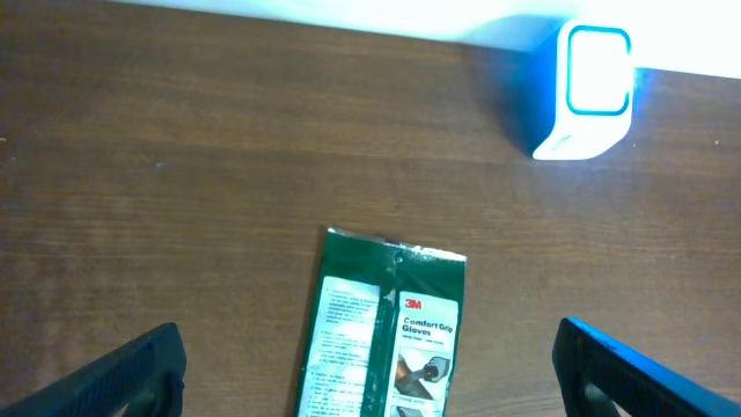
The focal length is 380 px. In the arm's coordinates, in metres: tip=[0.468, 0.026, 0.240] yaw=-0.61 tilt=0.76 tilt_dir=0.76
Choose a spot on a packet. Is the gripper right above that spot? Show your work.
Packet: pixel (384, 323)
Where the gripper would land: (318, 326)
Gap right in the image ≈ 0.060 m
Gap up in the image ≈ 0.002 m
Image right, in the arm's axes = (cos(yaw), sin(yaw)) = (cos(-0.61), sin(-0.61)) = (0.820, -0.573)
Image up, in the arm's axes = (-sin(yaw), cos(yaw)) = (0.573, 0.820)
Move = gap right × image right + gap up × image up = 0.060 × (0.820, -0.573) + 0.002 × (0.573, 0.820) = (0.050, -0.033) m
Target = tip + move = (0.468, 0.026) + (0.050, -0.033) = (0.518, -0.007) m
Distance to move = √(0.050² + (-0.033)²) = 0.060 m
Lined up (within 0.02 m)? 0.060 ≥ 0.02, so no
